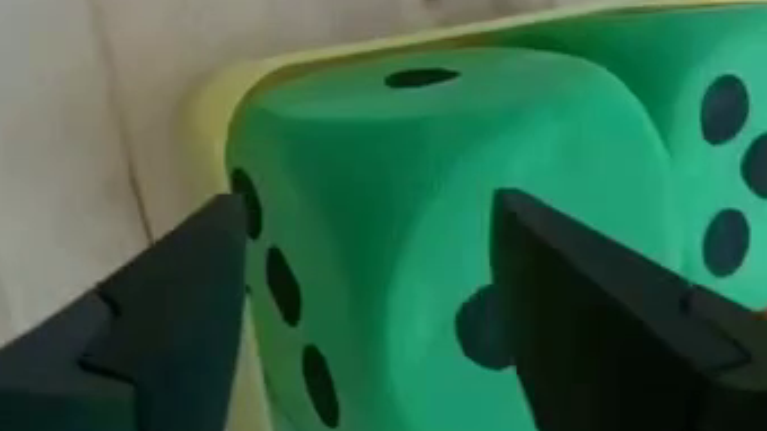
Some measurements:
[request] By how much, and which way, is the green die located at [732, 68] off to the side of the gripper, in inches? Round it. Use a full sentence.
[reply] The lateral offset of the green die located at [732, 68] from the gripper fingertips is 3 inches right.
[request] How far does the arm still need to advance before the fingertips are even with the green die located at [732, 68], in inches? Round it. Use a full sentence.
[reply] The approach-axis offset between the TCP and the green die located at [732, 68] is 3 inches.
